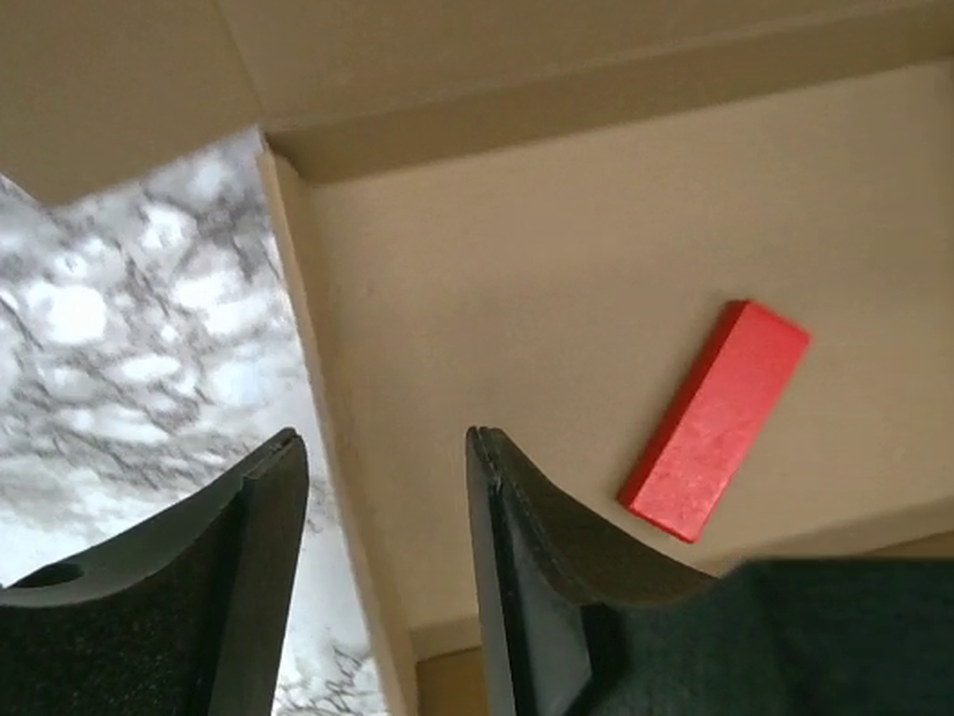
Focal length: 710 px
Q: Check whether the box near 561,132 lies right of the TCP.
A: yes
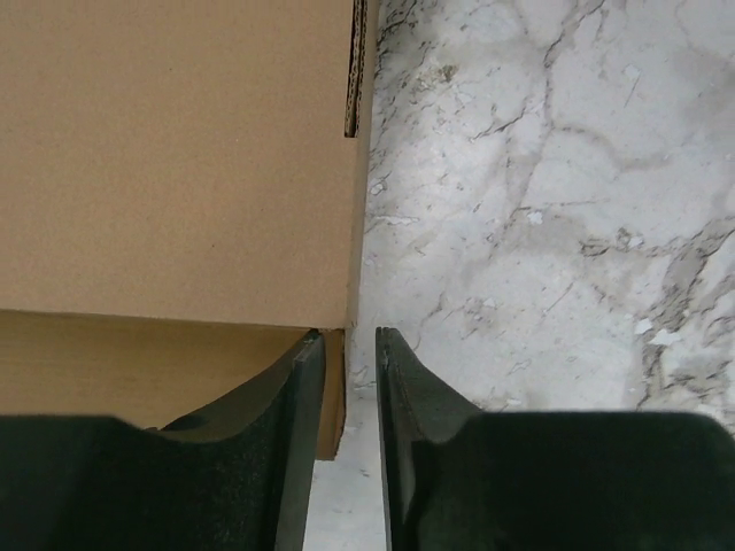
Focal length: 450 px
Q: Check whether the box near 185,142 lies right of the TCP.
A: no
